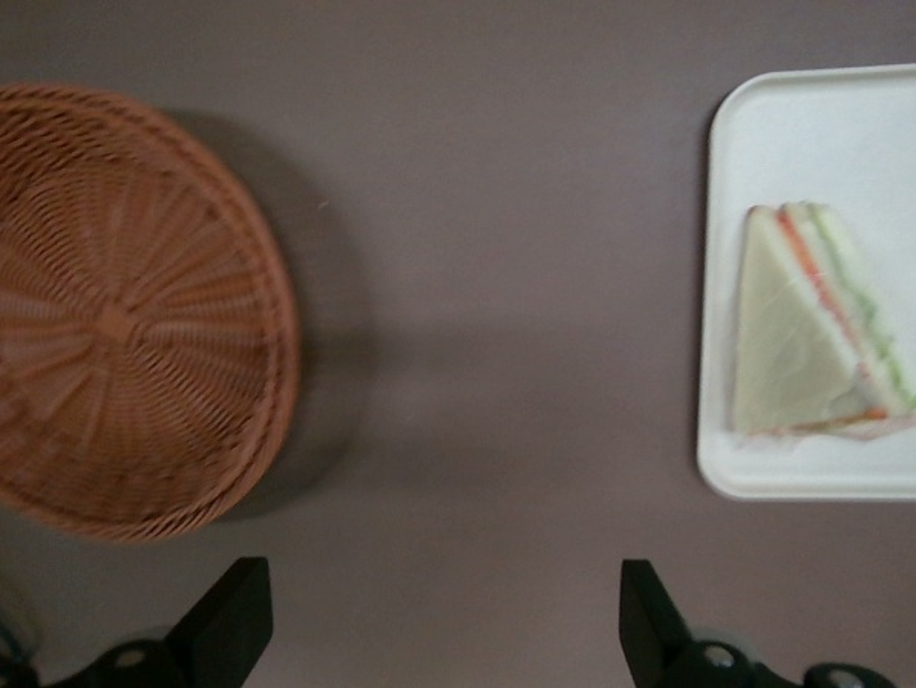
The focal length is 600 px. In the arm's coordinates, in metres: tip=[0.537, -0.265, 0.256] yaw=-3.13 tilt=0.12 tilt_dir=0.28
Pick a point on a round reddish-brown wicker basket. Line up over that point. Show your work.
Round reddish-brown wicker basket: at (132, 314)
Spot straight below the gripper: (516, 379)
Offset right in the image: about -0.266 m
Offset up in the image: about 0.046 m
Image right, in the arm's axes = (cos(yaw), sin(yaw)) = (cos(-3.13), sin(-3.13)) = (-1.000, -0.012)
Image up, in the arm's axes = (-sin(yaw), cos(yaw)) = (0.012, -1.000)
Move = offset right * image right + offset up * image up = -0.266 * (-1.000, -0.012) + 0.046 * (0.012, -1.000) = (0.267, -0.043) m
Goal = tip + move = (0.537, -0.265) + (0.267, -0.043) = (0.804, -0.308) m
Distance to move = sqrt(0.267^2 + (-0.043)^2) = 0.270 m
Already lined up (within 0.02 m)? 0.270 >= 0.02, so no
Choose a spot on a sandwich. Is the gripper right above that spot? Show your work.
Sandwich: at (821, 331)
Spot straight below the gripper: (516, 379)
Offset right in the image: about 0.173 m
Offset up in the image: about 0.042 m
Image right, in the arm's axes = (cos(yaw), sin(yaw)) = (cos(-3.13), sin(-3.13)) = (-1.000, -0.012)
Image up, in the arm's axes = (-sin(yaw), cos(yaw)) = (0.012, -1.000)
Move = offset right * image right + offset up * image up = 0.173 * (-1.000, -0.012) + 0.042 * (0.012, -1.000) = (-0.172, -0.044) m
Goal = tip + move = (0.537, -0.265) + (-0.172, -0.044) = (0.365, -0.309) m
Distance to move = sqrt((-0.172)^2 + (-0.044)^2) = 0.178 m
Lined up (within 0.02 m)? 0.178 >= 0.02, so no
